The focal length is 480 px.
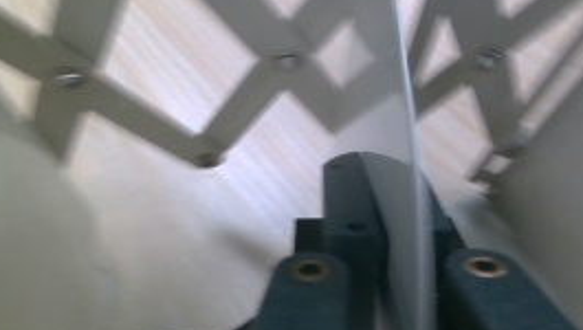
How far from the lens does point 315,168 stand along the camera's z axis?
22.7 centimetres

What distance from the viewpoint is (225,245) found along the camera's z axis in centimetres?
20.8

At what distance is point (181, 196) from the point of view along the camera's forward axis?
0.720ft

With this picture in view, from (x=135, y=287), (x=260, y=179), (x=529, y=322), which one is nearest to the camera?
(x=529, y=322)

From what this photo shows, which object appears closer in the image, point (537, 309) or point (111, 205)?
point (537, 309)

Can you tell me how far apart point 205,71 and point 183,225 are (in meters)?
0.09

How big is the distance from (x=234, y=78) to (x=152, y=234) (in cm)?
9.1

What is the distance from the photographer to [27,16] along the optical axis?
0.887ft

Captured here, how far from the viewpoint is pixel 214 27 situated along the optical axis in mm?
269

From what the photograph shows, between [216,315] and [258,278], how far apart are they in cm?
2.2

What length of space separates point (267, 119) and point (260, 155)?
2.0 centimetres

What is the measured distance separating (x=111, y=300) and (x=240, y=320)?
5.3 centimetres

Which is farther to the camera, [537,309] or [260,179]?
[260,179]

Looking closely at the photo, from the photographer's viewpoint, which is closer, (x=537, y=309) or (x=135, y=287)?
(x=537, y=309)

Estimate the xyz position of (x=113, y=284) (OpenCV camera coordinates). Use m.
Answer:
(-0.072, 0.049, 0.200)

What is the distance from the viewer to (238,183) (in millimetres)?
223

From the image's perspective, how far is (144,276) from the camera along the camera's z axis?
0.663 ft

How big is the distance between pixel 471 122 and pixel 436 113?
0.061 ft

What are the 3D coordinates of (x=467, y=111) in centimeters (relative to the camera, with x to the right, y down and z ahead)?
(9.2, -2.8, 24.3)

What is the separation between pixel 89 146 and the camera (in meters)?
0.23

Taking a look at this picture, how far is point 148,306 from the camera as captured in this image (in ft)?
0.64

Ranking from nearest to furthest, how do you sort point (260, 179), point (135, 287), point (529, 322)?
1. point (529, 322)
2. point (135, 287)
3. point (260, 179)

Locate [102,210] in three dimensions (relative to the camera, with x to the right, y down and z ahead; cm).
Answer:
(-8.2, 2.0, 21.6)
